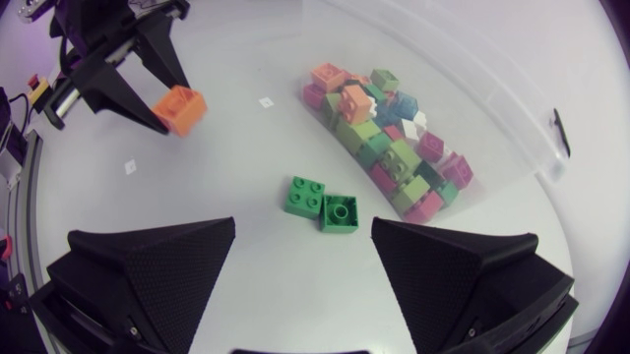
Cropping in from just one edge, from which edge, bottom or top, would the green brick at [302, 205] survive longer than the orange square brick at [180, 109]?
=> top
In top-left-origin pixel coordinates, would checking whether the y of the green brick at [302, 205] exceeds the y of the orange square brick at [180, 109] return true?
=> yes
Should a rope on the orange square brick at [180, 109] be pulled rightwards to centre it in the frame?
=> yes
